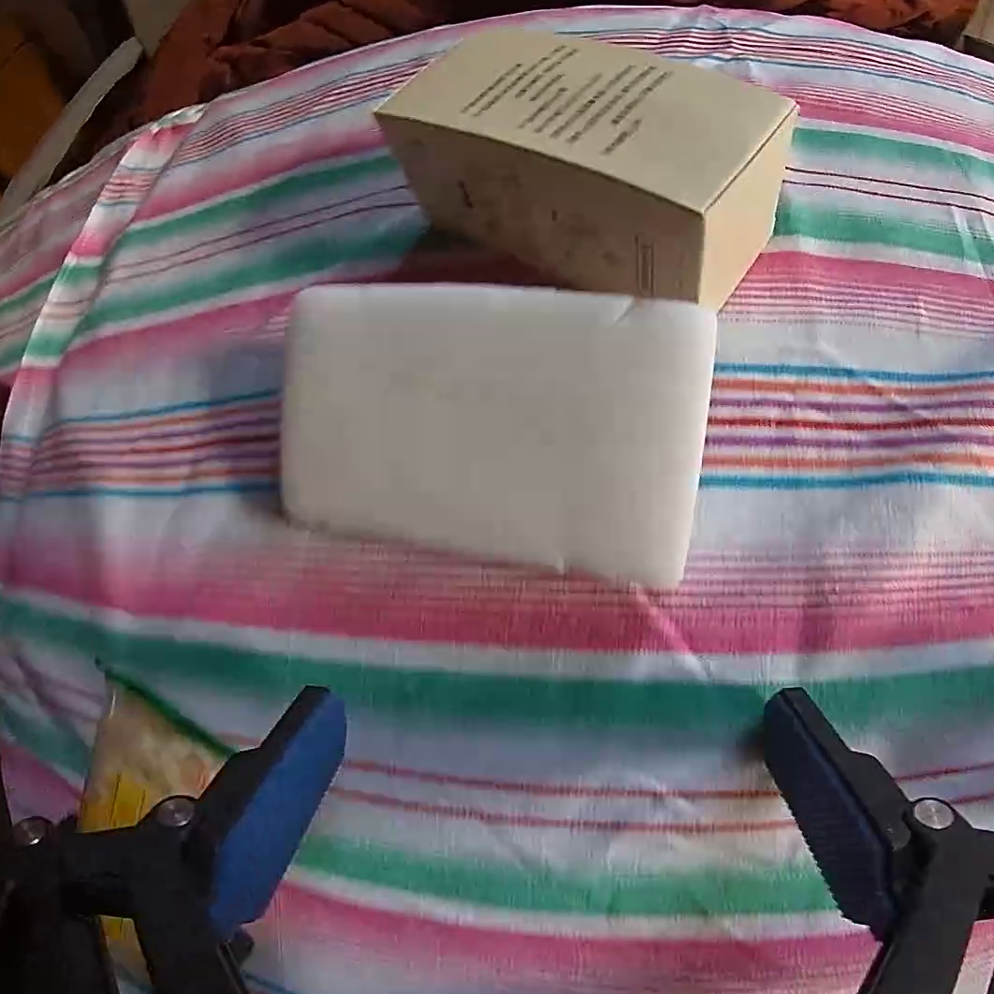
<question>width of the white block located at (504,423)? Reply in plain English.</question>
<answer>In reality, the white block located at (504,423) is 0.063 m wide.</answer>
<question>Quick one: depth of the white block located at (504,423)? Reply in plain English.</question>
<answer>From the lens, the white block located at (504,423) is about 0.125 m away.</answer>
